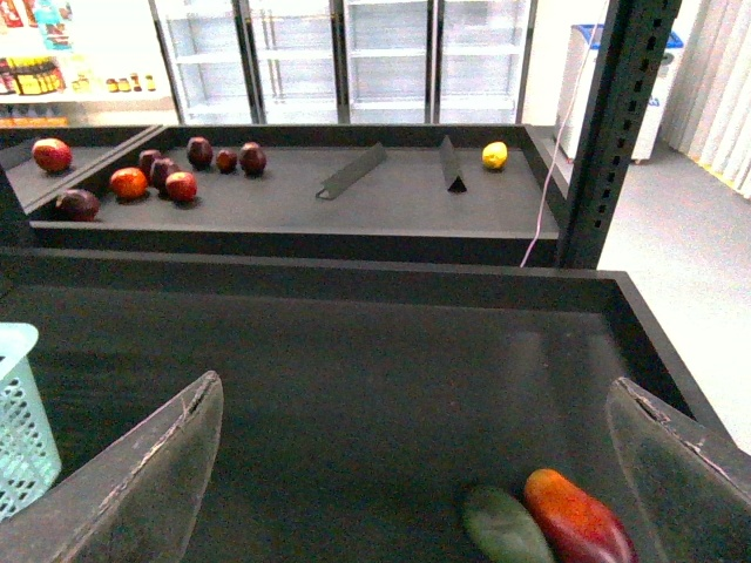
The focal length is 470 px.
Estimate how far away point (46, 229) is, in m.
0.976
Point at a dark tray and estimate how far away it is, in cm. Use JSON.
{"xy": [390, 386], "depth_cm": 65.7}
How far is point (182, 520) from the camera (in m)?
0.084
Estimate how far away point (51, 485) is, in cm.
52.6
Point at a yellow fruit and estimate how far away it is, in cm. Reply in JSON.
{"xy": [496, 151], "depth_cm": 133.2}
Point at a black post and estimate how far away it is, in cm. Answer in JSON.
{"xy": [637, 24], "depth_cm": 57.8}
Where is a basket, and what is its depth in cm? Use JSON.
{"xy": [29, 458], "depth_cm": 49.7}
